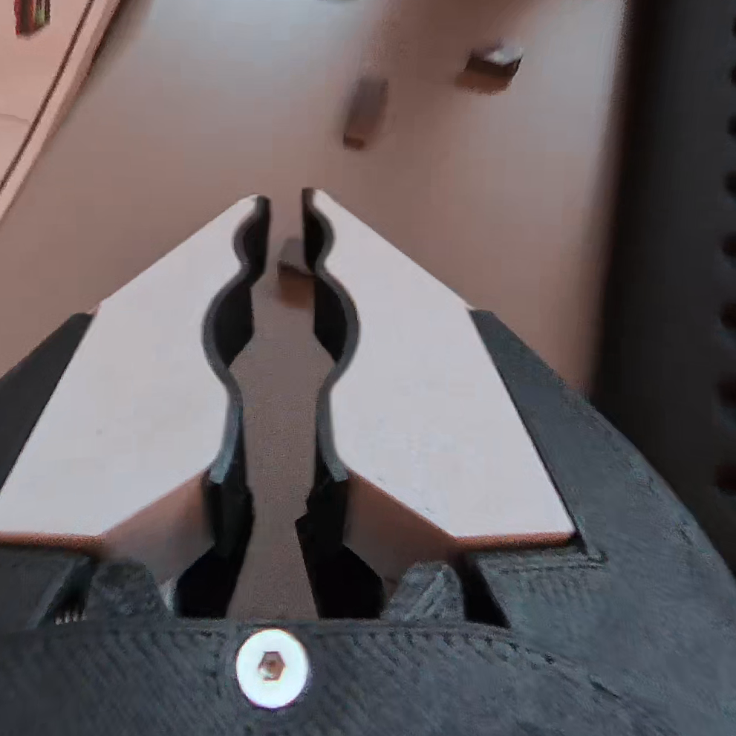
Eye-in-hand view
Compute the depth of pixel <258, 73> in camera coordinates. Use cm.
I'd estimate 20.5 cm.
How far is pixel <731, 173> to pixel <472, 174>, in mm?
I'd say 74 mm.
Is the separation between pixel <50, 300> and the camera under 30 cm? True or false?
True
